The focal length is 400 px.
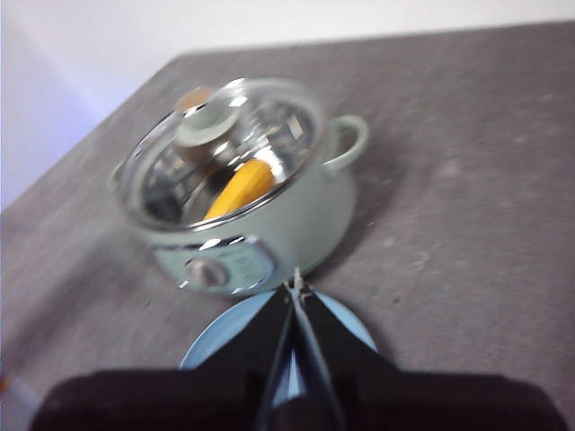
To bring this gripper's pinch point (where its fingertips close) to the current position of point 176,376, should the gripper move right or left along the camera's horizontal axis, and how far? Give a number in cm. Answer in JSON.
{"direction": "left", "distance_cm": 1.6}

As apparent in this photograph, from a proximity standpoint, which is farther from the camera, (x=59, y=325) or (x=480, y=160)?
(x=59, y=325)

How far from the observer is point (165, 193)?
1.586 ft

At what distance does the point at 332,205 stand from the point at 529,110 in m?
0.30

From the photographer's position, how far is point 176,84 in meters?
0.93

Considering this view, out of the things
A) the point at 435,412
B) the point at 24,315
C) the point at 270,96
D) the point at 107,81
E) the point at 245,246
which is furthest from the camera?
the point at 107,81

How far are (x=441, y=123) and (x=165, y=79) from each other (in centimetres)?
68.8

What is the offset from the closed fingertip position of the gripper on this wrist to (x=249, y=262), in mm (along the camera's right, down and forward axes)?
(-42, 20, 245)

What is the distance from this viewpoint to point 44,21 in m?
1.23

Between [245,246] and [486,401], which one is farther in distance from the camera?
[245,246]

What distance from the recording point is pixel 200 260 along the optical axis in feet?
1.23

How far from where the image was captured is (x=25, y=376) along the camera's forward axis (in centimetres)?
48.3

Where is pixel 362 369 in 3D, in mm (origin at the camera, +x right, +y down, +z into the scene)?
(13, 31, 80)

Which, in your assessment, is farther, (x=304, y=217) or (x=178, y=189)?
(x=178, y=189)

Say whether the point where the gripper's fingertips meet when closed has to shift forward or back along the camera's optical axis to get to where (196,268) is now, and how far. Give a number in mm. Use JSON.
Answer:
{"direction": "forward", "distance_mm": 248}

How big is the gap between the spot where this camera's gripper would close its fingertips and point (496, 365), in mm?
277

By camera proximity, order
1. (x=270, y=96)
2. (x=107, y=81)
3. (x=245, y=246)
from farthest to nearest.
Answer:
(x=107, y=81), (x=270, y=96), (x=245, y=246)

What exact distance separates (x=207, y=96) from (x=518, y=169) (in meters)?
0.35

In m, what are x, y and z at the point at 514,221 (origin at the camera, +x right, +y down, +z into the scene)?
(0.223, 0.007, 0.414)

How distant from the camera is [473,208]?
0.44 metres

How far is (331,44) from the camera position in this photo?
0.81 meters

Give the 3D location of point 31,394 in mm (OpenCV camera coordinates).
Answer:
(-301, 207, 463)

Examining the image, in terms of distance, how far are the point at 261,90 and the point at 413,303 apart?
29.4 cm

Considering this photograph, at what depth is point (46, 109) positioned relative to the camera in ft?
4.32

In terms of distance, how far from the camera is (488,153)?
0.48 meters

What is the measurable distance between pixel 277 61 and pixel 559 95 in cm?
52.2

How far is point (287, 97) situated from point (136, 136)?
46.6cm
